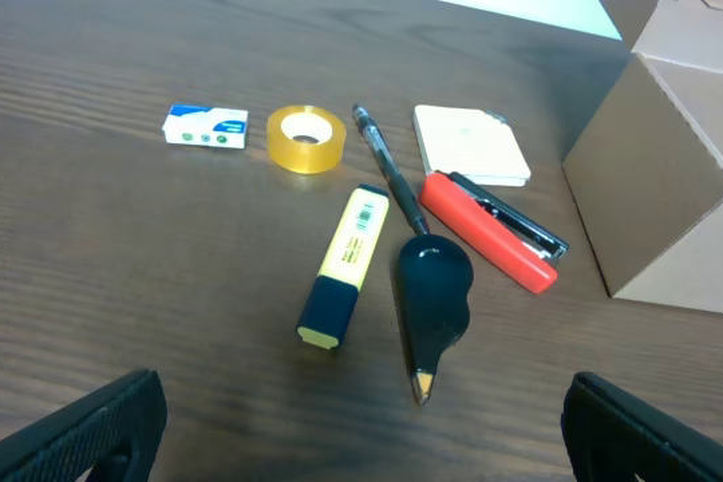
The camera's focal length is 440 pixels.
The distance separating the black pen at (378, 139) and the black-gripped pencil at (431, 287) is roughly 131 millimeters.
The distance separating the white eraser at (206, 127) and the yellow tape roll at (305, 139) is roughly 68 millimeters.
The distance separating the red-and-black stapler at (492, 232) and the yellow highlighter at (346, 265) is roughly 97 millimeters.
